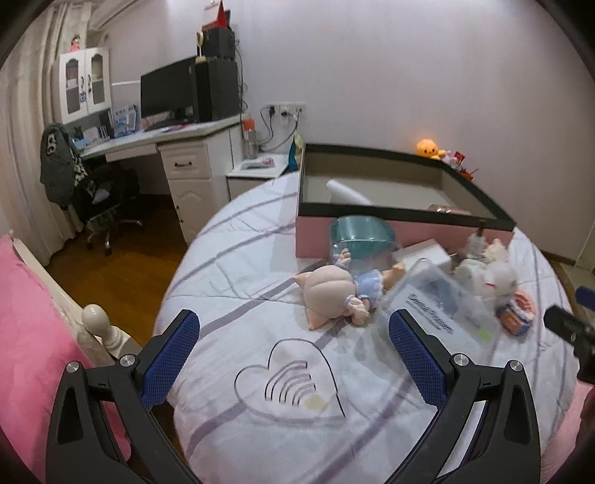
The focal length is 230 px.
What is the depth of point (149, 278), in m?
1.137
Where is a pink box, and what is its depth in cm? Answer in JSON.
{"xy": [401, 184], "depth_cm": 37.5}
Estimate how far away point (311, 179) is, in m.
0.378
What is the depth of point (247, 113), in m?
1.268
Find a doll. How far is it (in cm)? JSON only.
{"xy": [333, 295], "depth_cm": 15.3}
